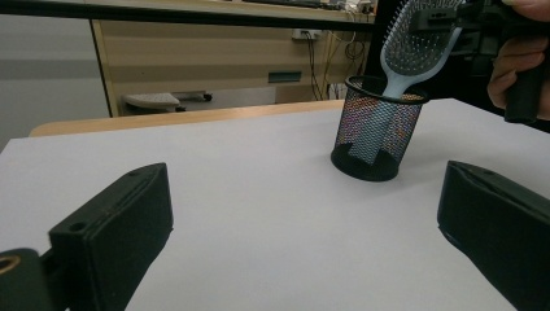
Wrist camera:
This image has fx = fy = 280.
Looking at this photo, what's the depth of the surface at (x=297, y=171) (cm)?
I'd say 31.7 cm.
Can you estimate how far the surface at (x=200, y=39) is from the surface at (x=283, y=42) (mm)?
Around 430 mm, point to point.
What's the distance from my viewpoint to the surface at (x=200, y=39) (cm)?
Estimated at 131.0 cm.
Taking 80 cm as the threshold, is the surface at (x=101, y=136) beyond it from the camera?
No.
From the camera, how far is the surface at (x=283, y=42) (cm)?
The surface at (x=283, y=42) sits about 147.4 cm away.
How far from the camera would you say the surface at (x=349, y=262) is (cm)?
Around 21.1 cm.
